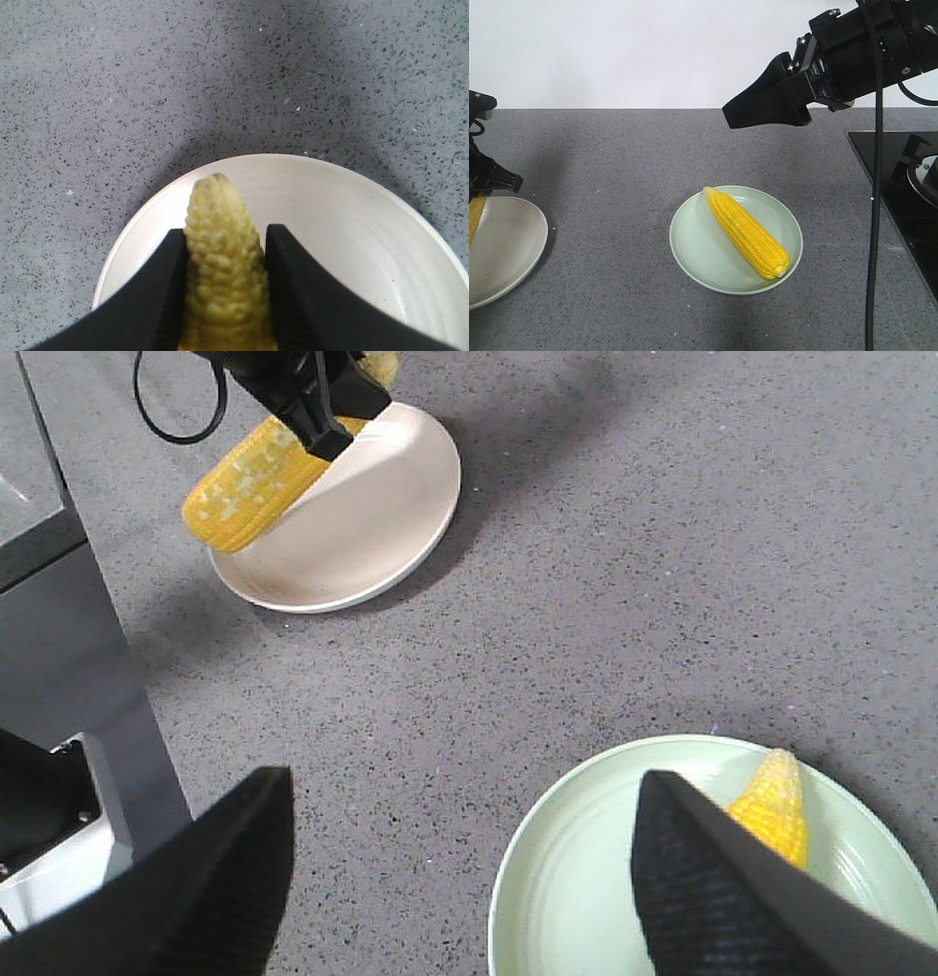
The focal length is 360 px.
**Question:** Need depth of the white plate seen at (351, 219) from the camera.
**Answer:** 0.176 meters.

**Question:** Need depth of point (187, 56) from the camera.
**Answer:** 0.228 meters.

**Question:** Need depth of point (319, 247) from the camera.
**Answer:** 0.184 meters.

**Question:** Need depth of point (326, 326) from the camera.
**Answer:** 0.066 meters.

**Question:** Need depth of point (39, 231) from the camera.
**Answer:** 0.241 meters.

**Question:** Need depth of point (206, 210) from the camera.
**Answer:** 0.111 meters.

**Question:** Give me the depth of point (366, 309).
**Answer:** 0.072 meters.

**Question:** Next, the distance between the white plate seen at (351, 219) and point (206, 210).
**Answer:** 0.094 meters.

